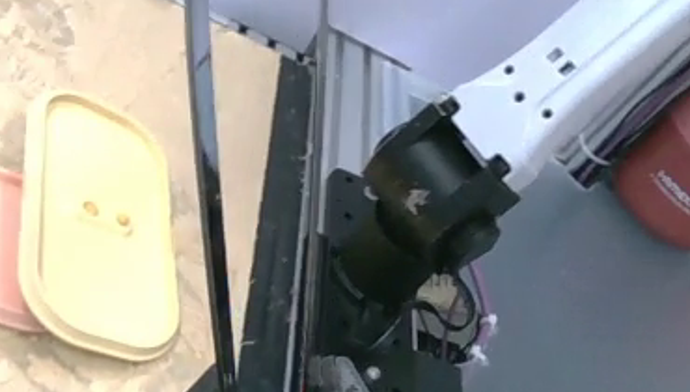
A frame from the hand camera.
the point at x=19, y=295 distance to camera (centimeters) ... 42.9
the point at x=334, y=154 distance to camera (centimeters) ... 66.2
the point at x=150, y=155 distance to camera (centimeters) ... 54.4
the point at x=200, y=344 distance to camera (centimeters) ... 47.7
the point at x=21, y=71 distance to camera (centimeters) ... 54.7
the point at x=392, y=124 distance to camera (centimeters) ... 72.8
